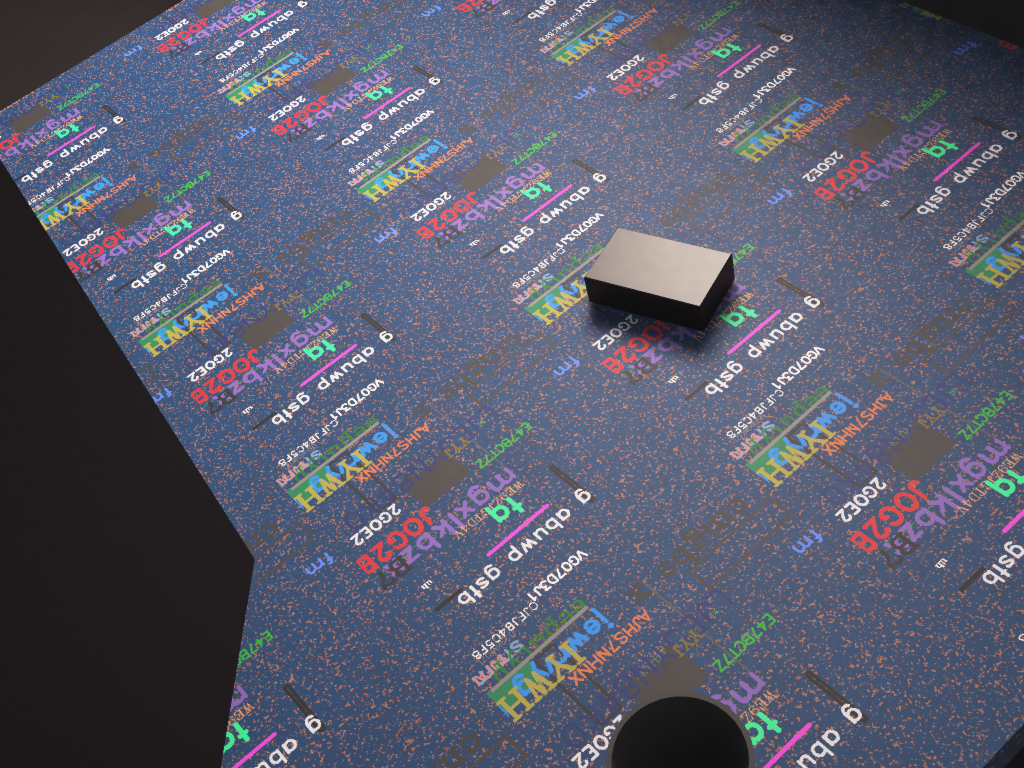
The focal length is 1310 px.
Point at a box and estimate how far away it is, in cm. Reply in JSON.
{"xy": [660, 278], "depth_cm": 97.1}
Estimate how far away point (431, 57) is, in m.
1.267
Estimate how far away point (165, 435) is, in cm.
69.3
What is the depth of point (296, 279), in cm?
109.6
